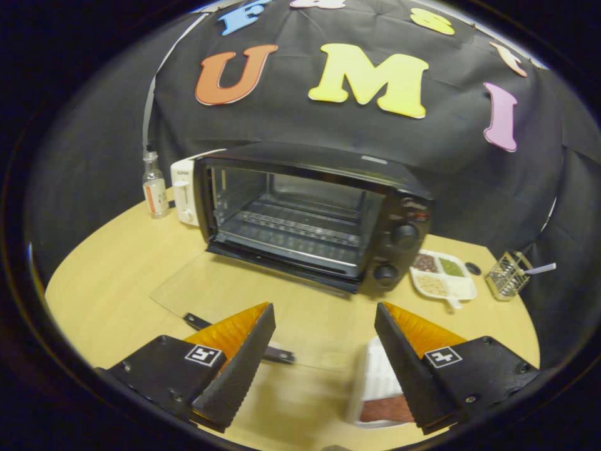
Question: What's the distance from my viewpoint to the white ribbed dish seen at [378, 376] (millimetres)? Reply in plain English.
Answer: The white ribbed dish seen at [378, 376] appears at a camera distance of 160 mm.

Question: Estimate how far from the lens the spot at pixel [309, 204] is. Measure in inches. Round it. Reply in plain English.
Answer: Looking through the camera, the spot at pixel [309, 204] is about 20 in away.

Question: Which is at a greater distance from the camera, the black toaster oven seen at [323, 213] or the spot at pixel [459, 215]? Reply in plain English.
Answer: Looking at the black toaster oven seen at [323, 213] and the spot at pixel [459, 215], the one further back is the spot at pixel [459, 215].

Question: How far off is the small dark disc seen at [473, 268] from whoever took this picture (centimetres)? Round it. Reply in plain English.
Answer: Measured from the camera, the small dark disc seen at [473, 268] is 36 cm away.

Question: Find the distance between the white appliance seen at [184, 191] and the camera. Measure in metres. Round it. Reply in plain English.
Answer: Seen from the camera, the white appliance seen at [184, 191] lies at a depth of 0.39 m.

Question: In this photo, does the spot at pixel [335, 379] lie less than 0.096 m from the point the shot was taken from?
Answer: No.

